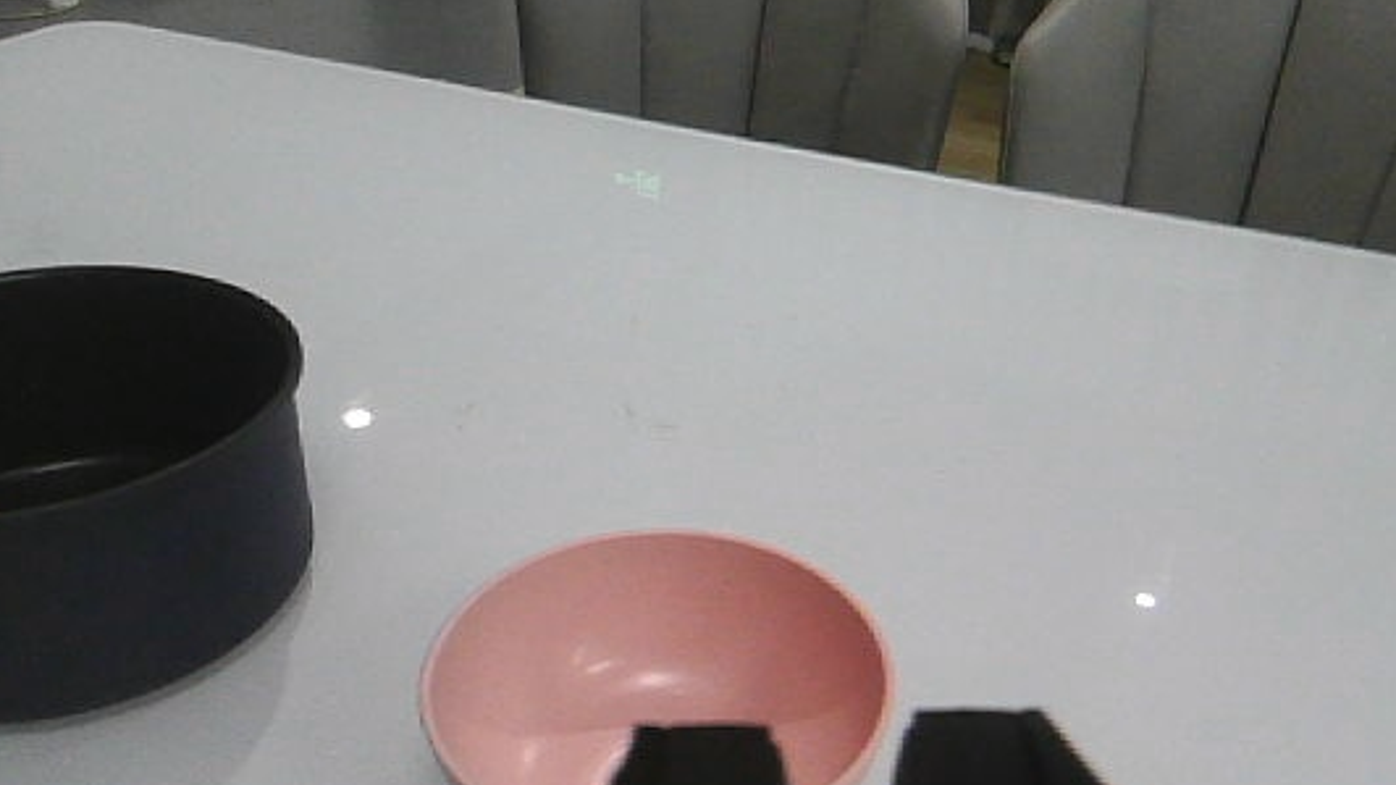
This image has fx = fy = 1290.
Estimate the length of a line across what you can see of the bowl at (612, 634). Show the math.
Actual span ≈ 13.6 cm
Edge pixels: (423, 724), (890, 668)
Span in pixels = √((890 − 423)² + (724 − 668)²) = 470 px
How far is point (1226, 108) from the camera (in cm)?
127.5
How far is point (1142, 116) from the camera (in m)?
1.278
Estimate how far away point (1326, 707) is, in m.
0.477
